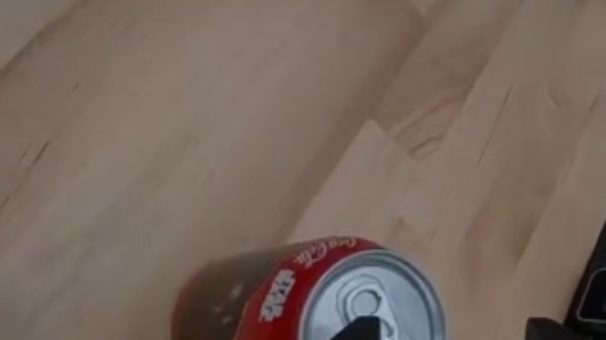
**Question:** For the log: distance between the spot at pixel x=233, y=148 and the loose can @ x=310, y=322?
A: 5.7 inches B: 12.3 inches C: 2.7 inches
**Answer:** A

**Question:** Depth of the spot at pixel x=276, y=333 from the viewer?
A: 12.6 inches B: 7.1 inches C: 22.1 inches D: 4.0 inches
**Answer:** B

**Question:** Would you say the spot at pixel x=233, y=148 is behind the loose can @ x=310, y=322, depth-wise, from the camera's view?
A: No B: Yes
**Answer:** B

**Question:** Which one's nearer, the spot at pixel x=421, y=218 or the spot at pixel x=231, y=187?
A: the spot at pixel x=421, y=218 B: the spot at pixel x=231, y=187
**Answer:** B

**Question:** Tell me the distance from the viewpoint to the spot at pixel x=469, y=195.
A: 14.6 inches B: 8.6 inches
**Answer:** A

